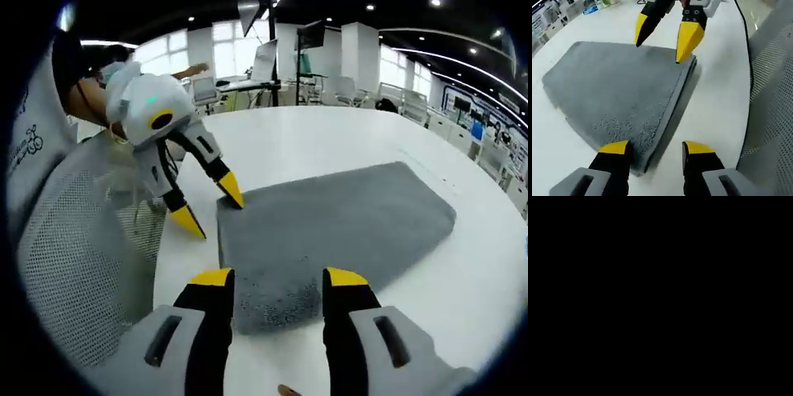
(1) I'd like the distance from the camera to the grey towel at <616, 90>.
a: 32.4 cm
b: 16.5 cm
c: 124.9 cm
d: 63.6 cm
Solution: b
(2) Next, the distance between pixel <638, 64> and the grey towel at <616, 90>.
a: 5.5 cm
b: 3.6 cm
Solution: a
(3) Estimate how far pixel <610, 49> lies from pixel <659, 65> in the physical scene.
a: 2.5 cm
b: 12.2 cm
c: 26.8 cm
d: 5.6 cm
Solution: b
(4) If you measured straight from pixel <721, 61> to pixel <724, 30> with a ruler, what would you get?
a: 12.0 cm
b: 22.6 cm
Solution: a
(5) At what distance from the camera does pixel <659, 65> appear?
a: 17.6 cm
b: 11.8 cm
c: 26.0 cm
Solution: a
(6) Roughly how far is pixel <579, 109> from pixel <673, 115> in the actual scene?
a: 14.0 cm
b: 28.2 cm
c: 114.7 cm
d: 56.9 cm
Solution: a
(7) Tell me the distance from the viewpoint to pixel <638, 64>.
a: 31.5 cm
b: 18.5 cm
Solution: b
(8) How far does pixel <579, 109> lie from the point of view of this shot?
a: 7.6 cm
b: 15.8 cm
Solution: b
